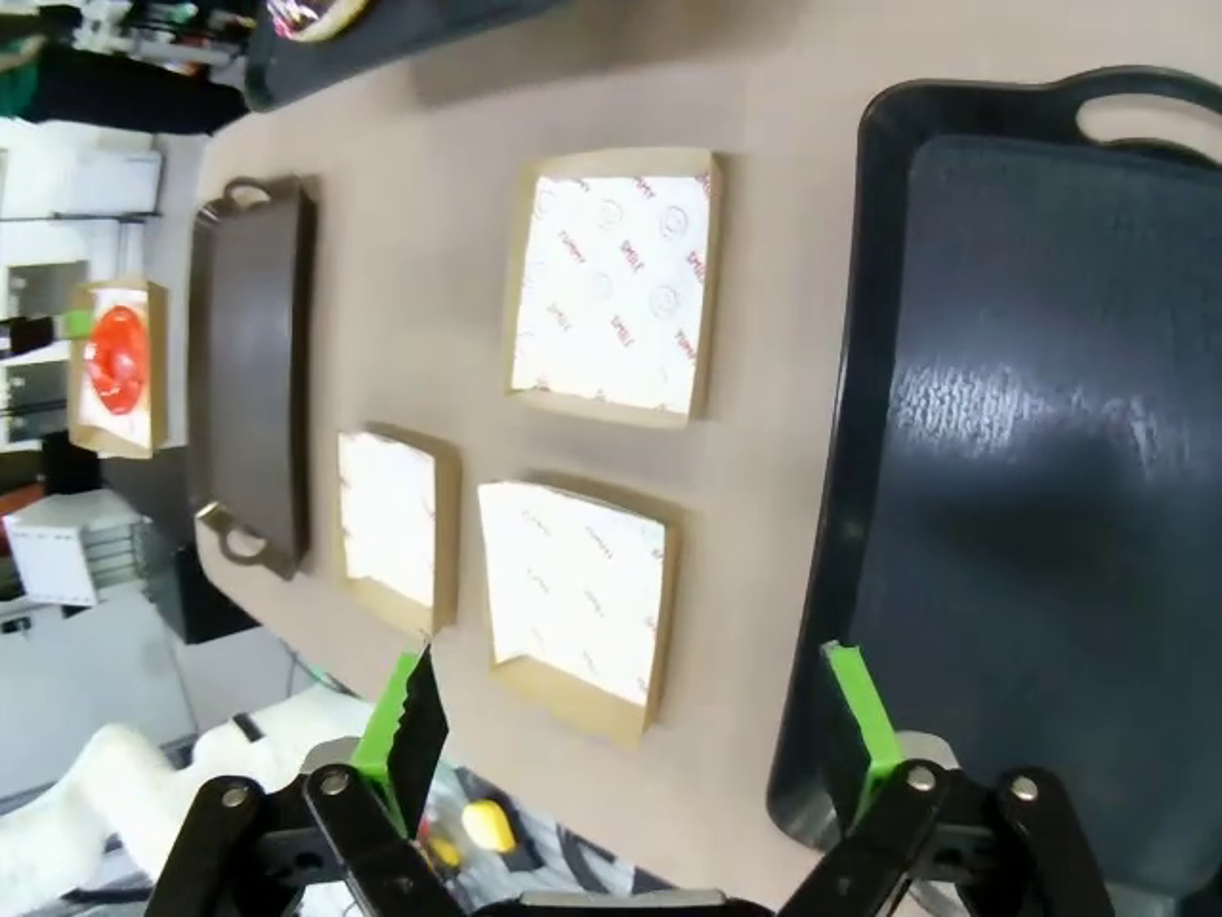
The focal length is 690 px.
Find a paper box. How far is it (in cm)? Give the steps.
Pixel: (613, 249)
Opposite edges: (601, 418), (621, 149)
Size in the image = sqrt((621 - 601)^2 + (418 - 149)^2) = 270 px
Actual size: about 15.7 cm
Depth = focal length * actual size / size in the image = 690 * 15.7 / 270 = 40.1 cm
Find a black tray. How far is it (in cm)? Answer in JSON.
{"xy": [1020, 568], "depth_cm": 28.0}
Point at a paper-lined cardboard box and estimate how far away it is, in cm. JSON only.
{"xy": [583, 553], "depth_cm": 42.6}
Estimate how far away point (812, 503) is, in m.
0.342
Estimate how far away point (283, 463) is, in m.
0.640
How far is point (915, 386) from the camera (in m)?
0.299
